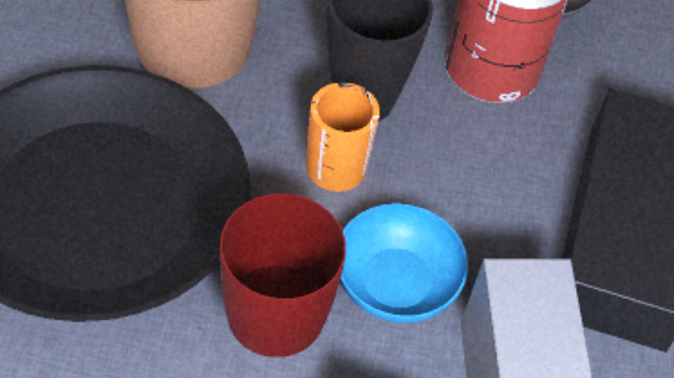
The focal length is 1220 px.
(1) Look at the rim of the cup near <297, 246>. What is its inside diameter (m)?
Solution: 0.071
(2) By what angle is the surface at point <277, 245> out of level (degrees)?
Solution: 85
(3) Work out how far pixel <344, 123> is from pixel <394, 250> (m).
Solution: 0.096
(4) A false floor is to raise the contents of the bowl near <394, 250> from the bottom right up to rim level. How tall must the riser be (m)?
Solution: 0.023
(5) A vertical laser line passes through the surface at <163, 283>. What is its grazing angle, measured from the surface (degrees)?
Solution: 57
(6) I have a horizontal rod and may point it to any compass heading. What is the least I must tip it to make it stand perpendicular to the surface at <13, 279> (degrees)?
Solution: 60
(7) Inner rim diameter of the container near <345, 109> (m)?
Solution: 0.037
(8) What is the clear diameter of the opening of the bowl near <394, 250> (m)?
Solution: 0.082
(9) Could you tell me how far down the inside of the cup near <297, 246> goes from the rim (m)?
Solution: 0.074
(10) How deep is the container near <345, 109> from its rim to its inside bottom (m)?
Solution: 0.059
